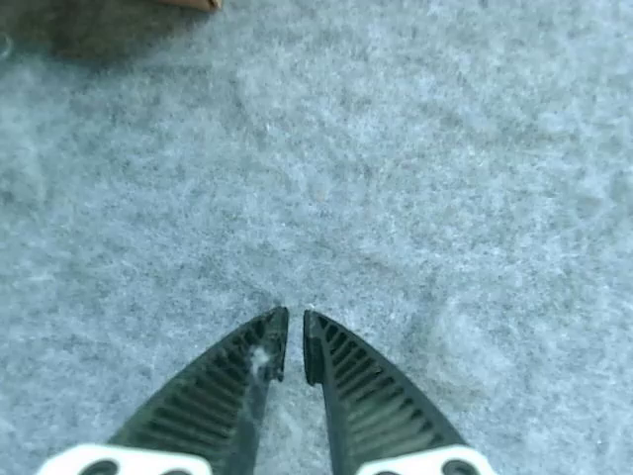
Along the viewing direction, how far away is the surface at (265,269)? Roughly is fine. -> 14 cm, roughly.
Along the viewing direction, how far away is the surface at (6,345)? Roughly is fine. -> 13 cm, roughly.
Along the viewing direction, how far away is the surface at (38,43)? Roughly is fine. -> 14 cm, roughly.
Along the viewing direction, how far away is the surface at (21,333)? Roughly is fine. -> 13 cm, roughly.
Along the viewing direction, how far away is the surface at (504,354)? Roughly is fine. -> 13 cm, roughly.
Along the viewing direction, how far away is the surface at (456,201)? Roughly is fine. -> 14 cm, roughly.
